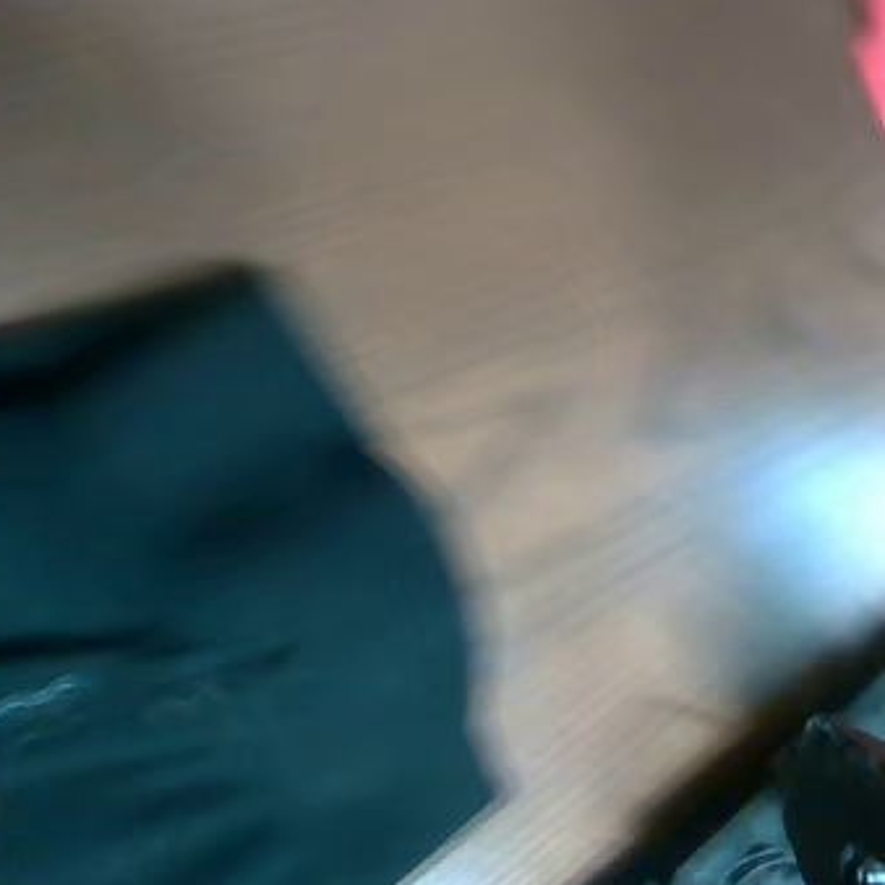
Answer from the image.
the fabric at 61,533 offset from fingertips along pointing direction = 6 inches
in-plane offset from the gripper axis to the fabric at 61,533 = 4 inches to the left, 2 inches down
